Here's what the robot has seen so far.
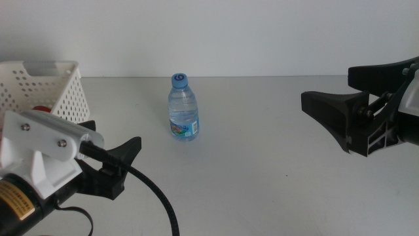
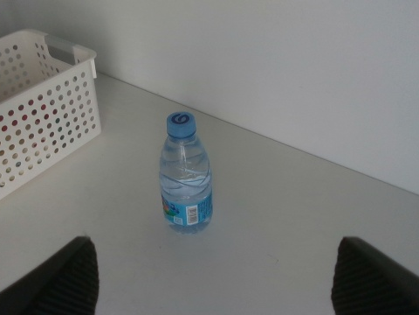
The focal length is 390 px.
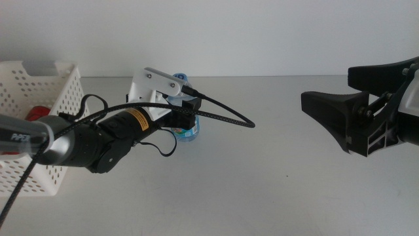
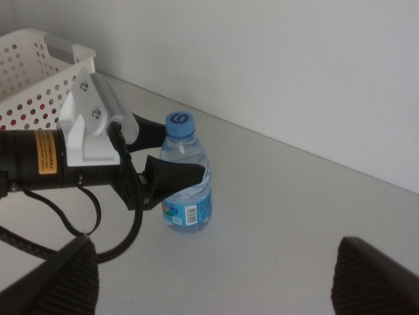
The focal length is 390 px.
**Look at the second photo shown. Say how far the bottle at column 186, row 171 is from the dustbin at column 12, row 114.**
25.3 centimetres

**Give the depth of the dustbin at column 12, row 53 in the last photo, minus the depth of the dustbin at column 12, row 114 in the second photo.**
15.5 centimetres

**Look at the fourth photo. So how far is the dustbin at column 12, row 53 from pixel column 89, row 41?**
17.1 centimetres

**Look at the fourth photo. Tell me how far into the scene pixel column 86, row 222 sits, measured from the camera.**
52.6 centimetres

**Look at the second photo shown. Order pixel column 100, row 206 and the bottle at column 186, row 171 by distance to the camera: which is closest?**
the bottle at column 186, row 171

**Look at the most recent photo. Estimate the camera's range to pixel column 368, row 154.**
57.9 centimetres

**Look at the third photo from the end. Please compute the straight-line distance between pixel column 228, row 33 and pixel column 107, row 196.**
29.9 centimetres

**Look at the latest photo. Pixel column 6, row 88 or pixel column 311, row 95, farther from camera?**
pixel column 6, row 88

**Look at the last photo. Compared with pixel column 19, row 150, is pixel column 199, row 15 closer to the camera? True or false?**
false

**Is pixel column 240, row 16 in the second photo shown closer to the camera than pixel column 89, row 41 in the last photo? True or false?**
true

